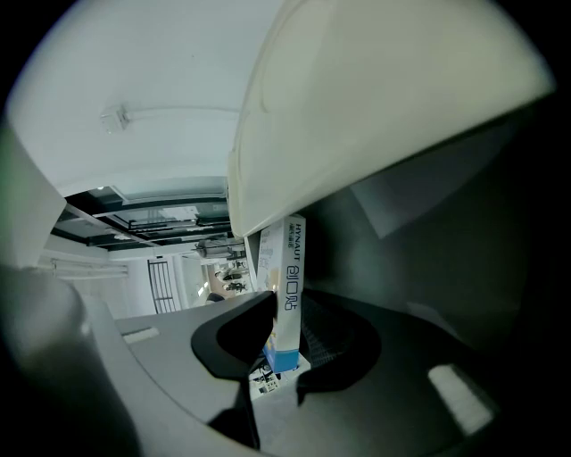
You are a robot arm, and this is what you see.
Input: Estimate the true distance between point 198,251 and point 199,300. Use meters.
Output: That's roughly 2.243 meters.
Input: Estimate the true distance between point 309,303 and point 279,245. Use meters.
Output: That's roughly 0.048 meters.
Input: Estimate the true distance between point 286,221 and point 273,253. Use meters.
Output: That's roughly 0.028 meters.
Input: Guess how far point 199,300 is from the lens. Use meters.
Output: Point 199,300 sits about 3.526 meters away.
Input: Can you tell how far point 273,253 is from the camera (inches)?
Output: Estimated at 4.3 inches.
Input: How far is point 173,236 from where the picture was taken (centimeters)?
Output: The camera is 221.3 centimeters from point 173,236.
